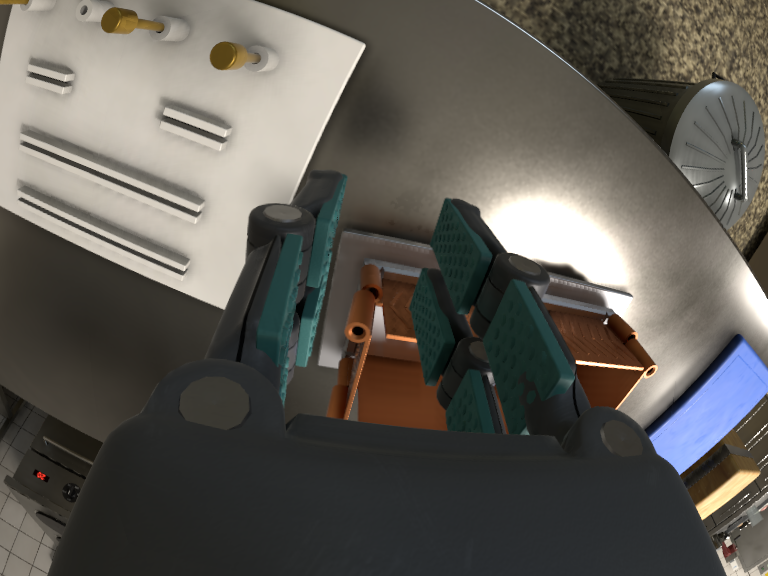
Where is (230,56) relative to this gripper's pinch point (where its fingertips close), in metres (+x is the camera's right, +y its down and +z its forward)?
(-0.068, -0.097, 0.008)

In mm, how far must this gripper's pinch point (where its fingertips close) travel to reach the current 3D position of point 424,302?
21

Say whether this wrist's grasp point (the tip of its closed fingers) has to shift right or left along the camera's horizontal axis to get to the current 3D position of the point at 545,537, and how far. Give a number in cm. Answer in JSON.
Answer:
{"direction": "right", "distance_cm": 1.7}

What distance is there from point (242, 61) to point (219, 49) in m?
0.015

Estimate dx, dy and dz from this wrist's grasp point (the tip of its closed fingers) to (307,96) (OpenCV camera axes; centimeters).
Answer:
(-4.9, -11.9, 9.3)

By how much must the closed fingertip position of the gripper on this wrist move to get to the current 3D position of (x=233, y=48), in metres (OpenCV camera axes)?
(-0.066, -0.100, 0.007)

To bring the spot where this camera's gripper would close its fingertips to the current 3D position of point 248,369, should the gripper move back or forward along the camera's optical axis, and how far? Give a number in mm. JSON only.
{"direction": "back", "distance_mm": 86}

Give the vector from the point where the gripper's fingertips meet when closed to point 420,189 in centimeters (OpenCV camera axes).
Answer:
(2.8, -6.6, 14.2)

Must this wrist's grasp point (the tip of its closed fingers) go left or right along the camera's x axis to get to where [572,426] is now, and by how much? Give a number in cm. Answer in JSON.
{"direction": "right", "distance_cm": 3.0}

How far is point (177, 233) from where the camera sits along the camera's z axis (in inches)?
10.59

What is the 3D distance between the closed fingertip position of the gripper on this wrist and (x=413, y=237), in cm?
16.8

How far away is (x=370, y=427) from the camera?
0.045 metres

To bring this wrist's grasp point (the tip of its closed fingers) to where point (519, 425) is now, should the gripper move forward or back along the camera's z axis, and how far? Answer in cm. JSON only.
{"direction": "back", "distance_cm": 6.1}

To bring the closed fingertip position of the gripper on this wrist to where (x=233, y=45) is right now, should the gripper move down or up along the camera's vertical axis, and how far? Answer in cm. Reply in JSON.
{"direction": "up", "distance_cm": 10.2}

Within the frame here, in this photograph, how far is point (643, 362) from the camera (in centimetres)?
26.2

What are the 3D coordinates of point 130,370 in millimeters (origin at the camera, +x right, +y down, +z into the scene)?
(-294, 96, 363)

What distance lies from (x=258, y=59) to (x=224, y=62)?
0.052m

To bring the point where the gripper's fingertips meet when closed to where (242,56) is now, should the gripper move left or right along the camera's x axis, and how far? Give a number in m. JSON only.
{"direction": "left", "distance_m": 0.065}

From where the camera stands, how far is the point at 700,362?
407 mm
